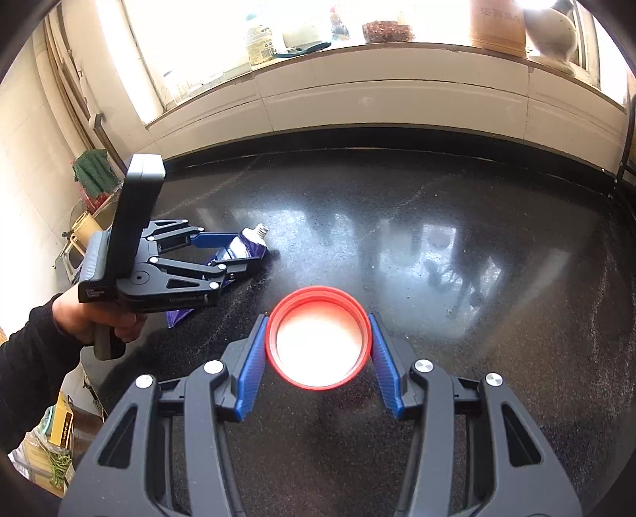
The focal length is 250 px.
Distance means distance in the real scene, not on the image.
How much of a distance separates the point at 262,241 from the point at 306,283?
0.07m

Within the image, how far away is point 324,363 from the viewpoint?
4.28 inches

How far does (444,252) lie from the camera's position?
0.20m

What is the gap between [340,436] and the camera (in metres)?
0.13

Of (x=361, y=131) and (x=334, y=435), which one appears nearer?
(x=334, y=435)

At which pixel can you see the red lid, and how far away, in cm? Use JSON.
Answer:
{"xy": [318, 342], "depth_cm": 11.5}

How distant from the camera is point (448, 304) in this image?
0.561ft

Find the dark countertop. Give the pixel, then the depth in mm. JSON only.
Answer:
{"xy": [457, 278], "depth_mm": 183}

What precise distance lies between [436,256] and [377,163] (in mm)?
185

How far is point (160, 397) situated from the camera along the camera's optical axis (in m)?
0.06

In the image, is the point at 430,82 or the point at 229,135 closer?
the point at 430,82

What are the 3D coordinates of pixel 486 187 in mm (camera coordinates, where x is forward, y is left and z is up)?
(245, -210, 93)

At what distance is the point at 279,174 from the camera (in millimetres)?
368

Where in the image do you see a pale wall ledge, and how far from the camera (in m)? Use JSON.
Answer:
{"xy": [358, 103], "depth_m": 0.322}

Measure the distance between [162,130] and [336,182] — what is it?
0.56 m

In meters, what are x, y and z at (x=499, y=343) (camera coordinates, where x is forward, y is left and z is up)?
(0.138, -0.134, -0.062)

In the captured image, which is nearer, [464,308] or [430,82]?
[464,308]

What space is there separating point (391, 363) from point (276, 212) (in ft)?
0.83

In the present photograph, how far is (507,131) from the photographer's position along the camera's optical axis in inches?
9.55

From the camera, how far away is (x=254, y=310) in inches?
8.35
